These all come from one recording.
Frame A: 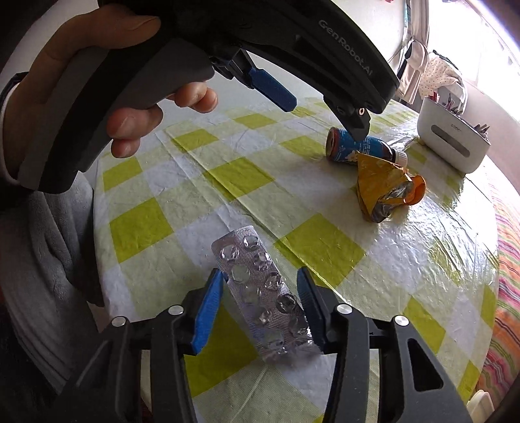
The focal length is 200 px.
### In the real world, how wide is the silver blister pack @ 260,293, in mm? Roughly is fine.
29

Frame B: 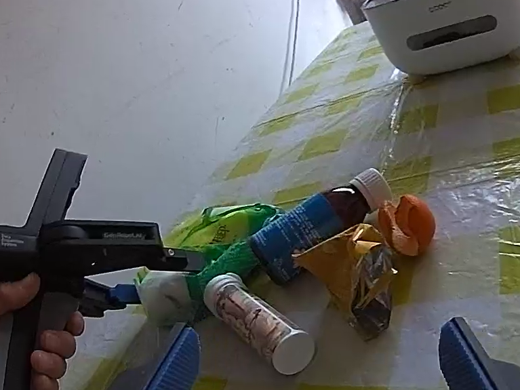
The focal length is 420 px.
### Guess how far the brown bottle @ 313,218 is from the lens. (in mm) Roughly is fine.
297

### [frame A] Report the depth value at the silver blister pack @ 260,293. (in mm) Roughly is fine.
107

